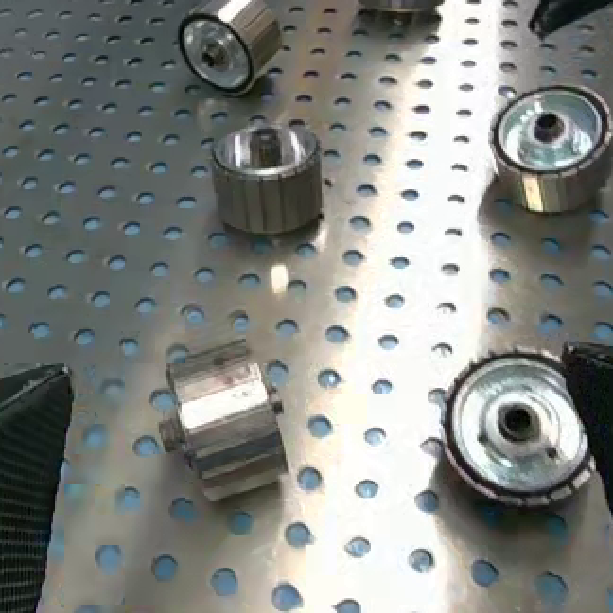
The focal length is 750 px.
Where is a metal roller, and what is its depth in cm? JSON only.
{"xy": [551, 139], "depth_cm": 24.9}
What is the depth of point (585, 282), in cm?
23.4
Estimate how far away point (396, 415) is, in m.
0.210
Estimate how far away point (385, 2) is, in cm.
33.0
